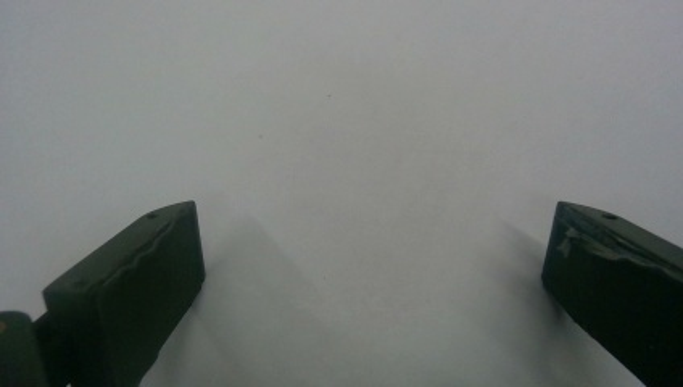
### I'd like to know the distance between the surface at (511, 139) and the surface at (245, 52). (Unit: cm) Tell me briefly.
roughly 10.4 centimetres

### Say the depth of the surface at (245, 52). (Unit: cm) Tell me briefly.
That's 13.7 centimetres.

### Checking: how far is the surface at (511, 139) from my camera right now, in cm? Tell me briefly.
Around 11.8 centimetres.

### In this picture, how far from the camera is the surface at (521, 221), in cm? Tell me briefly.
Close to 10.5 centimetres.

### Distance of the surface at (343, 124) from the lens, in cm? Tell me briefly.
It's 12.1 centimetres away.

